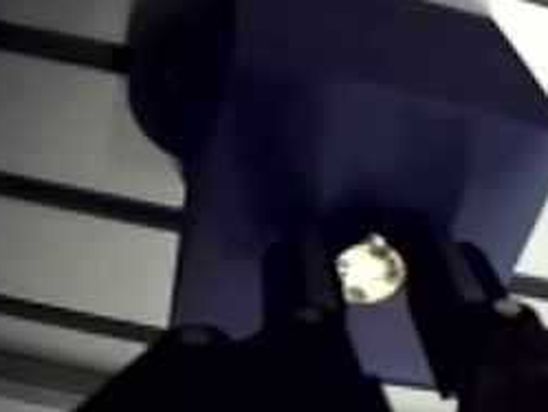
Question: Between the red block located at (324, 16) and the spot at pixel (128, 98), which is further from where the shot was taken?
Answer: not visible

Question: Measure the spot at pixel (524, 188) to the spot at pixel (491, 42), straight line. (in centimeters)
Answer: roughly 4.9 cm

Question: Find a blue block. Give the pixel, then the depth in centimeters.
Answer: (362, 146), 17.3 cm

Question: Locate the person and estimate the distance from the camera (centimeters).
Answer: not in the image

